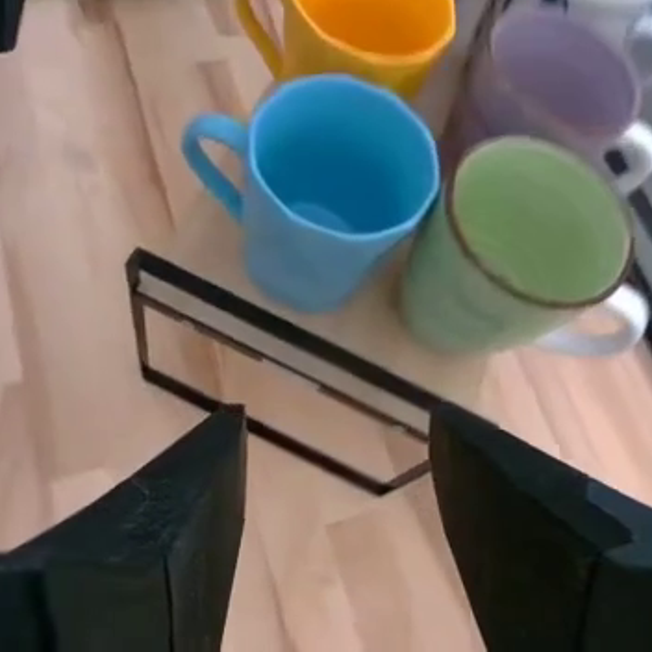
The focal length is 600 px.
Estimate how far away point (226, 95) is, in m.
0.580
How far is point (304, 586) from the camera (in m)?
0.424
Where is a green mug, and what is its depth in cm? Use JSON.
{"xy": [521, 236], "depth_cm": 30.4}
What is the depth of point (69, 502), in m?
0.418
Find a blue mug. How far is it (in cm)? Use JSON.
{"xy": [321, 162], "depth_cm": 31.4}
